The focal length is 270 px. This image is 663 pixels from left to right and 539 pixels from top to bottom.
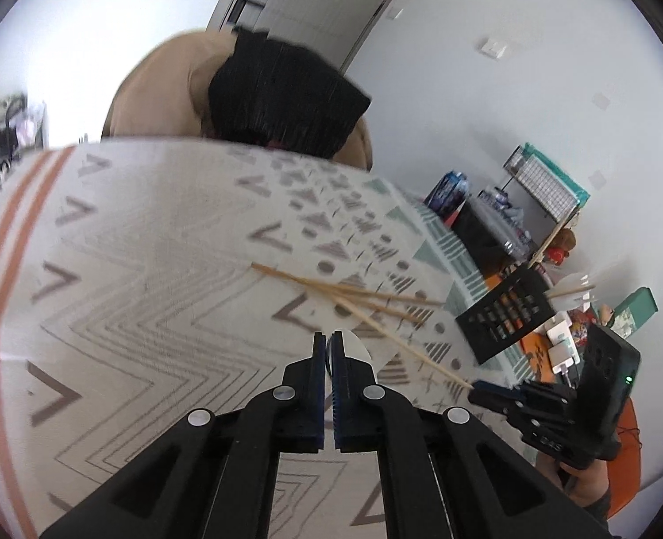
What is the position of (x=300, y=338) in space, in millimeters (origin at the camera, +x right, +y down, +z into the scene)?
(-24, 53, 206)

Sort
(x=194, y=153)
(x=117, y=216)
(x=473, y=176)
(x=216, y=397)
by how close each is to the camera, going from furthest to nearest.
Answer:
(x=473, y=176) > (x=194, y=153) > (x=117, y=216) > (x=216, y=397)

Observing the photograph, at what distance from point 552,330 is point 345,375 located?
615 millimetres

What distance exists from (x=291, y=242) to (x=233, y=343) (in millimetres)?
124

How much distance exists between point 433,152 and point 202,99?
0.967 meters

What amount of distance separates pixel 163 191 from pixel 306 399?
0.816 ft

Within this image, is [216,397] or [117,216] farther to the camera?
[117,216]

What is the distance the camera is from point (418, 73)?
1.003 meters

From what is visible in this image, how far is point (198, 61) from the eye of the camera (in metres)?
0.295

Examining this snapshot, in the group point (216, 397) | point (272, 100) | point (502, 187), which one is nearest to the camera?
point (216, 397)

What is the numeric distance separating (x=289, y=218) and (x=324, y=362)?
0.218 metres

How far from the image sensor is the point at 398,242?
37.8 centimetres

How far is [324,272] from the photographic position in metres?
0.264

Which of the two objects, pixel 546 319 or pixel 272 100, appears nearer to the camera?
pixel 546 319

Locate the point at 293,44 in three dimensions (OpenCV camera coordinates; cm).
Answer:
(-7.0, -43.8, 39.1)

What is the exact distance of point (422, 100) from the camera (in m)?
1.016

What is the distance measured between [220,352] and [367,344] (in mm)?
126

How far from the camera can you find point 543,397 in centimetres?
17.9

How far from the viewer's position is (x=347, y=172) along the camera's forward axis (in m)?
0.464

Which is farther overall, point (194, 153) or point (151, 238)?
point (194, 153)

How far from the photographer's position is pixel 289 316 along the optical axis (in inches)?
8.38

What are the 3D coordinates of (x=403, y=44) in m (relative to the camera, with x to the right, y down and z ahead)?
(0.384, -1.177, 1.024)

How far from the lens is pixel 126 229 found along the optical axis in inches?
7.14
